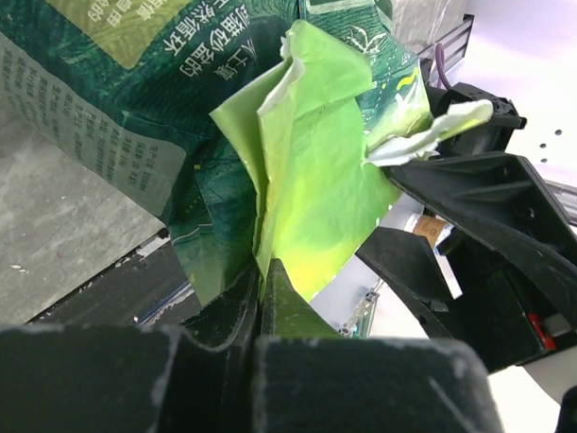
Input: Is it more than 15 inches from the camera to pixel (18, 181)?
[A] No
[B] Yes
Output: A
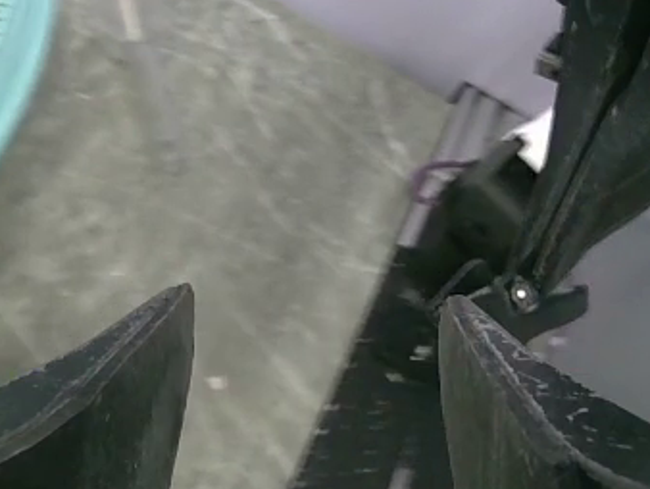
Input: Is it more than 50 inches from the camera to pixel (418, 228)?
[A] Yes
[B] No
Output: B
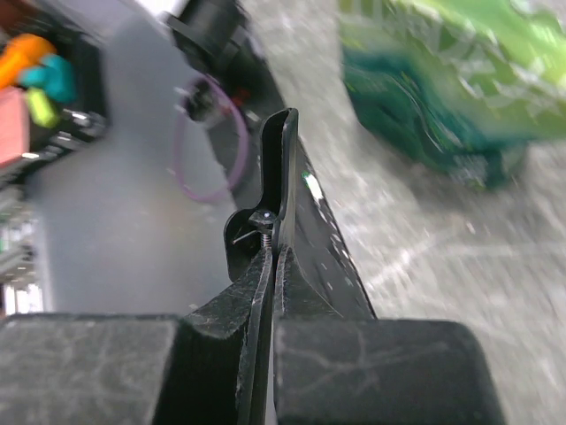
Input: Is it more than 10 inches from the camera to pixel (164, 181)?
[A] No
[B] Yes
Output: B
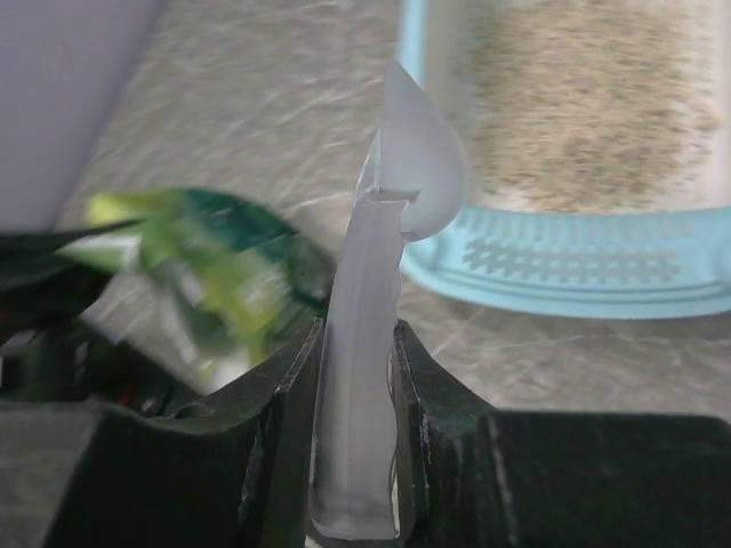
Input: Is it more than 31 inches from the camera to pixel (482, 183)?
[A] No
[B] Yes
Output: A
